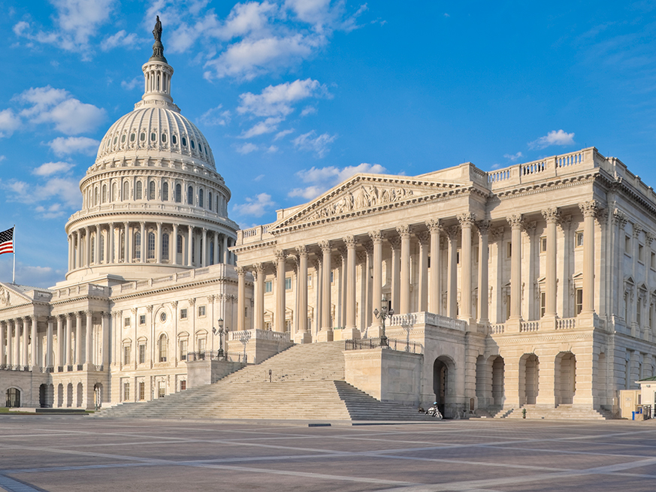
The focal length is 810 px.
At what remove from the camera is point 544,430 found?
120 ft

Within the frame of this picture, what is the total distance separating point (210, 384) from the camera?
61.3 metres

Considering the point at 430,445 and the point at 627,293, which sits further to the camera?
the point at 627,293

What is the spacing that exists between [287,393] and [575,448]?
1098 inches

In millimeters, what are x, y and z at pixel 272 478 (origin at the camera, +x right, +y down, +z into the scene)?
(-1059, 4442, 15463)

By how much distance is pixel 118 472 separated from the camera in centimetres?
1641

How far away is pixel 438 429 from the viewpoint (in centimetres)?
3660

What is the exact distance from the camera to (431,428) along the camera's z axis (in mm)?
37417

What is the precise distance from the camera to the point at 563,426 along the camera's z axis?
42621 mm

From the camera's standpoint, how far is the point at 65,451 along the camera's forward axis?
22.0 m

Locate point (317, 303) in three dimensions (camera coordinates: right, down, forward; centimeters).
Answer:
(-94, 514, 7280)

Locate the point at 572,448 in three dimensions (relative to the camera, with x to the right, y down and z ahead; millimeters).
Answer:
(7548, 6253, 24746)

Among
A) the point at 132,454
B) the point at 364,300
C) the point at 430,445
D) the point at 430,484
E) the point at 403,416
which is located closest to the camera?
the point at 430,484

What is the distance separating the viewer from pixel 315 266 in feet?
258

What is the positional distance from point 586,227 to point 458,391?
14.7 meters

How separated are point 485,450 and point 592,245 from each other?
36.1 m

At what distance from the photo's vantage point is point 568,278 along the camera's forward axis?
59362 mm

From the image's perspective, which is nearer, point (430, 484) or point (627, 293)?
point (430, 484)

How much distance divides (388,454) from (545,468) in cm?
444

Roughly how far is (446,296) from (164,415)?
84.1 feet

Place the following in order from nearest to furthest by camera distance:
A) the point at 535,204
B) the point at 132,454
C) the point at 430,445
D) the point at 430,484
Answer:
1. the point at 430,484
2. the point at 132,454
3. the point at 430,445
4. the point at 535,204

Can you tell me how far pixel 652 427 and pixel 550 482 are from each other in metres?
31.8
